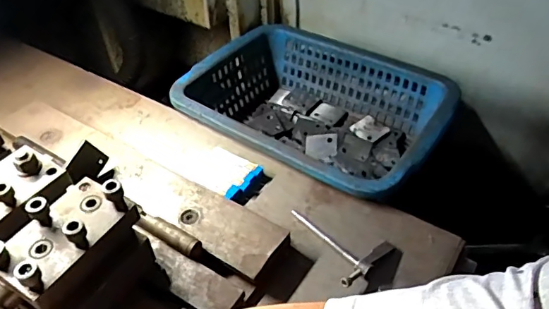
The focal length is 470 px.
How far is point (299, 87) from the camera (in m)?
0.604
